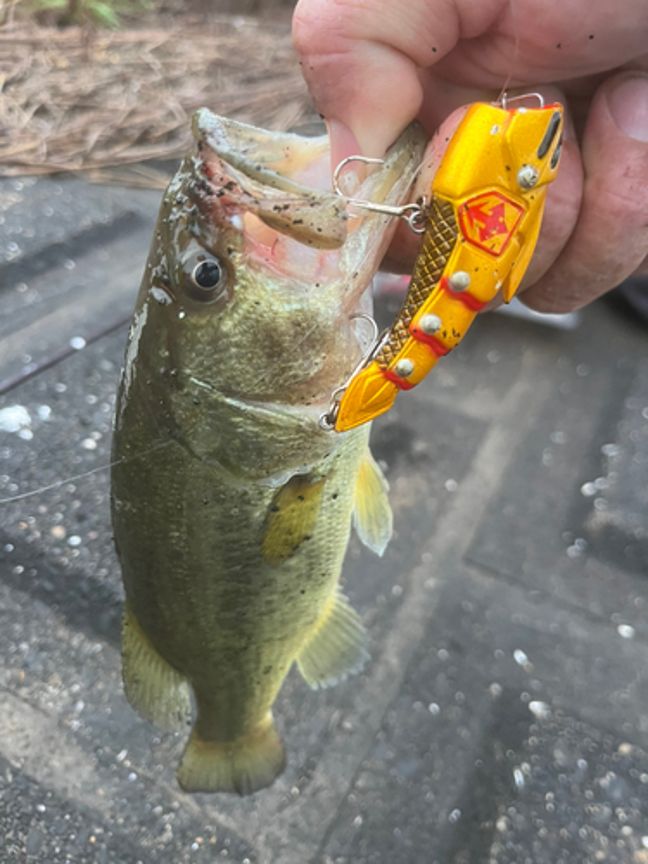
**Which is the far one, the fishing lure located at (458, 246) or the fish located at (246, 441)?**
the fish

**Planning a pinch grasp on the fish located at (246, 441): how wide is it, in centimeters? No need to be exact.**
8 centimeters

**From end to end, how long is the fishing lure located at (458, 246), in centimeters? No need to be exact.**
9 centimeters

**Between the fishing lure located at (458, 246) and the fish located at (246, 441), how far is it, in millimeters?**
87 millimeters

